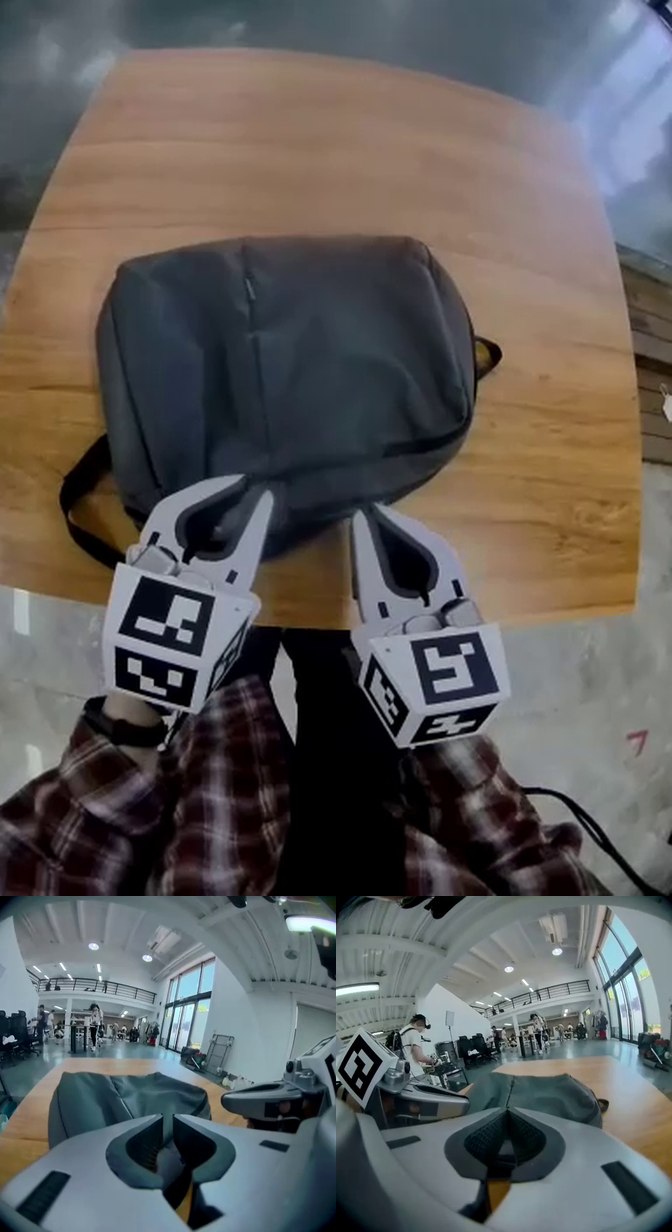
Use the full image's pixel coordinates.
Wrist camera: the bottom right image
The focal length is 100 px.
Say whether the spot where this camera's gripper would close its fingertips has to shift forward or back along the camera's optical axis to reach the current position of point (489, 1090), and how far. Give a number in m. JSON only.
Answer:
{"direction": "forward", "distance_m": 0.245}

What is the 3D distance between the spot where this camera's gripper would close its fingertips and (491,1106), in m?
0.222

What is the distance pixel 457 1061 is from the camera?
1.556m

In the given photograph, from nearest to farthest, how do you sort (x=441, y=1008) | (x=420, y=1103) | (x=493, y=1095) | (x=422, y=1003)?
(x=420, y=1103), (x=493, y=1095), (x=422, y=1003), (x=441, y=1008)

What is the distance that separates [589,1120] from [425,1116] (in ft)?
0.926

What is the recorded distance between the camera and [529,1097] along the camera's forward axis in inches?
12.10

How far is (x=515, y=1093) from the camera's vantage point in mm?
347

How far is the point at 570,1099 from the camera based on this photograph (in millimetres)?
222

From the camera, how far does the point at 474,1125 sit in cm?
7.2

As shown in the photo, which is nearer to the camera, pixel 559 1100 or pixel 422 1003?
pixel 559 1100

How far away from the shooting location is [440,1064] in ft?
4.267

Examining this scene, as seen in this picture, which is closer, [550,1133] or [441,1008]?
[550,1133]

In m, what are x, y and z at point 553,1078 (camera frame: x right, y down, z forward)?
(0.206, 0.060, 0.383)

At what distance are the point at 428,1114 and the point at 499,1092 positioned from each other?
270 millimetres

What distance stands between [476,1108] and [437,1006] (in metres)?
3.498

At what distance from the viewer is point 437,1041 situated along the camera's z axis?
2589 millimetres

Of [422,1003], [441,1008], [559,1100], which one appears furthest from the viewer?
[441,1008]

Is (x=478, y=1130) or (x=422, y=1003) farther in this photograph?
(x=422, y=1003)

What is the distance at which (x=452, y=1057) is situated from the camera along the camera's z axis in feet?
9.332

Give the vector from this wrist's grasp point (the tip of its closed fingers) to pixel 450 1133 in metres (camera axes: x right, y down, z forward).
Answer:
(-0.035, -0.001, -0.053)

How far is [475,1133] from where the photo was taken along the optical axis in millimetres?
66

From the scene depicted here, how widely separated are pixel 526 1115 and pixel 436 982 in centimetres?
276.4

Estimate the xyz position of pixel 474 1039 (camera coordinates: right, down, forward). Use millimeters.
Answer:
(-1082, -883, 3434)

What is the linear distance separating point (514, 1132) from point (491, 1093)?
0.855 ft

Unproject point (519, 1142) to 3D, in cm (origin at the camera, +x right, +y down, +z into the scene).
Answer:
(1.5, 7.9, 8.4)

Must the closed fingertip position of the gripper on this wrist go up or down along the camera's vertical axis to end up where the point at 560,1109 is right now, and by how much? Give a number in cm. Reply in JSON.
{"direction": "down", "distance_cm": 6.6}

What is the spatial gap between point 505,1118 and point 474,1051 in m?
3.182
